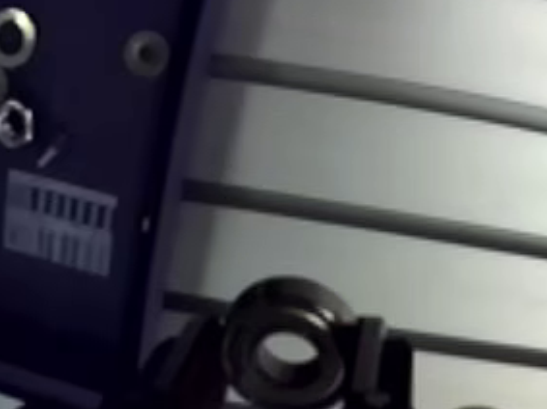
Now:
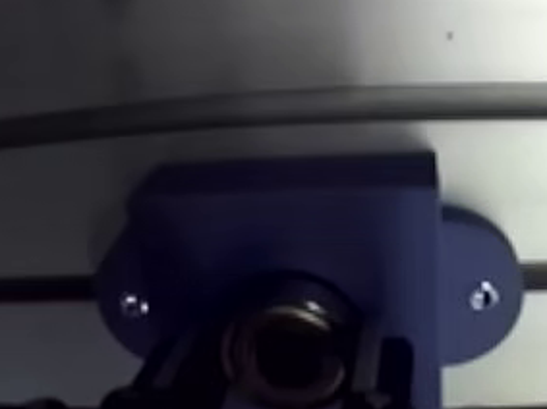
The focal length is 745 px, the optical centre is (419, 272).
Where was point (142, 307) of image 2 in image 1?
out of view
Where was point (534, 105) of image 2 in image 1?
out of view
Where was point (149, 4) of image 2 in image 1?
out of view
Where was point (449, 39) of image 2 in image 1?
out of view
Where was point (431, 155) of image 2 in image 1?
out of view
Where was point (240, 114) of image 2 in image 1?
out of view
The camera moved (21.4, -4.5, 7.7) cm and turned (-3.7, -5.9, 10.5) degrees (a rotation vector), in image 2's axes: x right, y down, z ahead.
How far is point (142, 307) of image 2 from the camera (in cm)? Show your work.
Same point in image 1: out of view, so can't triangulate
Estimated depth: about 19.6 cm
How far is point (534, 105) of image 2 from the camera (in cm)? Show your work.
Same point in image 1: out of view, so can't triangulate
Estimated depth: about 18.6 cm
